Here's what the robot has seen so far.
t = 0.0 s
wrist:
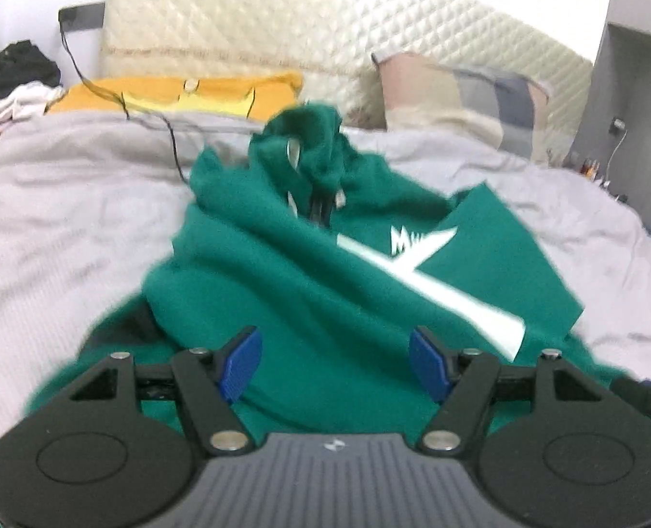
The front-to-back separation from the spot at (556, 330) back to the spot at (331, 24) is 0.575 metres.
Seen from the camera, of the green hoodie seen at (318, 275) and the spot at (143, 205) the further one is the spot at (143, 205).
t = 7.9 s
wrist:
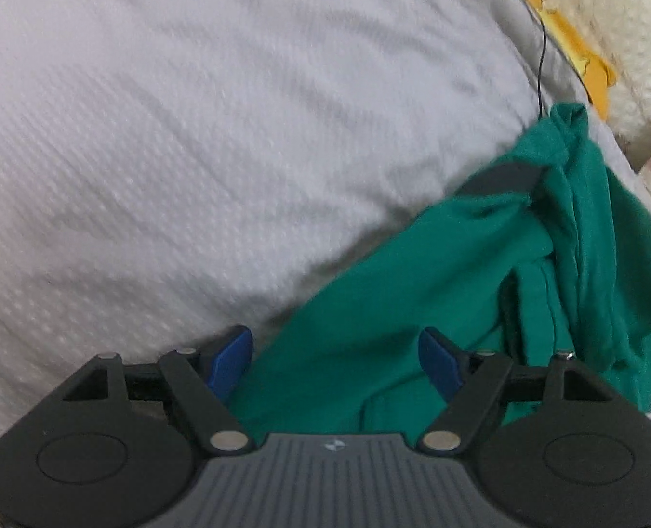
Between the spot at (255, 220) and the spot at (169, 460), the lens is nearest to the spot at (169, 460).
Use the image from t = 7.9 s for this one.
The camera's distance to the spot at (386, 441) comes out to 0.062 metres.
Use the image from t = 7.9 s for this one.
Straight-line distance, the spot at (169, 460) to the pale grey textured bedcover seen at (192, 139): 0.155 metres.
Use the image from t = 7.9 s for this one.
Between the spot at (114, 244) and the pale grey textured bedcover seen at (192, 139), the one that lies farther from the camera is the pale grey textured bedcover seen at (192, 139).
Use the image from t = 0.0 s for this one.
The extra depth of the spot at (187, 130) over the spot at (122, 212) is 0.136 metres.
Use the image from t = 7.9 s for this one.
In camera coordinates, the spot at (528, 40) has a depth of 0.462 metres.
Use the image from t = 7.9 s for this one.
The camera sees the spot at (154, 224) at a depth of 0.150 metres.
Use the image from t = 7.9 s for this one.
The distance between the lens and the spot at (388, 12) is 0.296 metres.
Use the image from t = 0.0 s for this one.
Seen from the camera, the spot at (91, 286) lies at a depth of 0.322 metres.
